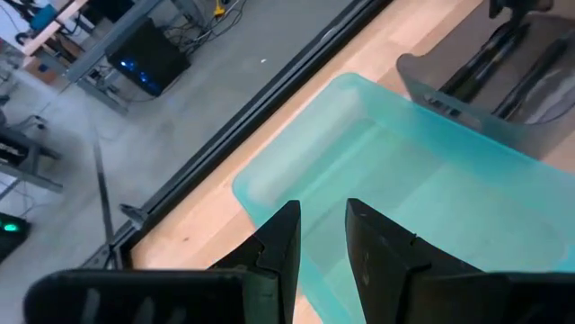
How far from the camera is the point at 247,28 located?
2.527 m

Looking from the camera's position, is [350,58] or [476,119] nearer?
[476,119]

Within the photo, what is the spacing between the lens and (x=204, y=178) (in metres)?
0.456

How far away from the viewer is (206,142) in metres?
2.000

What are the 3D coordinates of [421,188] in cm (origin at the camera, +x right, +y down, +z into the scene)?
(13.2, 2.4, 29.0)

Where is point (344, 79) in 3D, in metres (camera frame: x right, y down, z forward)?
(0.061, -0.095, 0.326)

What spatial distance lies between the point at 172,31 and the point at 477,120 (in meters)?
3.352

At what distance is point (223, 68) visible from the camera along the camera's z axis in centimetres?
239.0

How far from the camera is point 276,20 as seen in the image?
7.748 ft

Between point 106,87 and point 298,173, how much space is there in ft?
10.626

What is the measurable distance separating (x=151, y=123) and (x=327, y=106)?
8.253 ft

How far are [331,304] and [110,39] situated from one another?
115.72 inches

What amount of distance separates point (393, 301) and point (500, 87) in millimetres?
325

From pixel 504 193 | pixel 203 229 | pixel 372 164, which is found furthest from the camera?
pixel 203 229

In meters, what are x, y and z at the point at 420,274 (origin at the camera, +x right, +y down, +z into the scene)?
(0.025, 0.021, 0.056)

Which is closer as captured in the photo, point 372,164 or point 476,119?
point 476,119

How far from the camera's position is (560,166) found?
0.244 m

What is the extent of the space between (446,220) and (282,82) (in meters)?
0.310

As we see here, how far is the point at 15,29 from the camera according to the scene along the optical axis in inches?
100.16

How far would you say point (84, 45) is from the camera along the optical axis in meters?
2.559

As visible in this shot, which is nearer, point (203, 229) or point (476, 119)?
point (476, 119)

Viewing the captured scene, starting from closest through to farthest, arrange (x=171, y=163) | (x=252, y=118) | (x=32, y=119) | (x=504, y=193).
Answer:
(x=504, y=193)
(x=252, y=118)
(x=171, y=163)
(x=32, y=119)

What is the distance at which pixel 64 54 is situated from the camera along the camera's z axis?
2561mm
